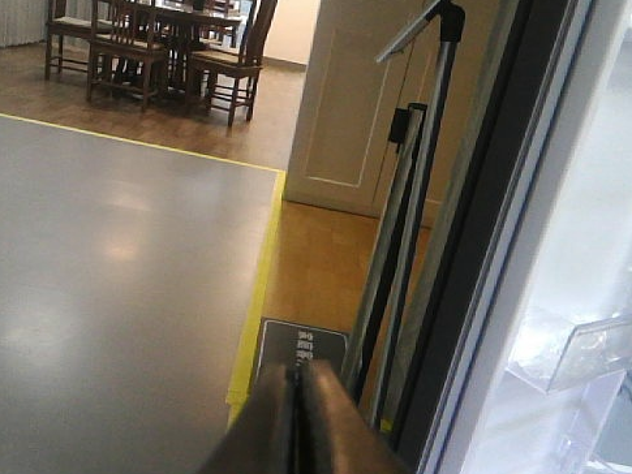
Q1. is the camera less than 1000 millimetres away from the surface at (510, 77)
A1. yes

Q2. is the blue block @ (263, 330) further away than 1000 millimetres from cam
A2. I don't see the blue block anywhere in the frame.

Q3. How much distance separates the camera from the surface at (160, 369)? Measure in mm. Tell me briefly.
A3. Close to 1799 millimetres.

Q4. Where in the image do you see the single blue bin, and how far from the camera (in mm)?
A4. I don't see any single blue bin in this image.

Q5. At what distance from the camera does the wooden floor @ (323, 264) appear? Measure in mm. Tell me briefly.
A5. 2768 millimetres.

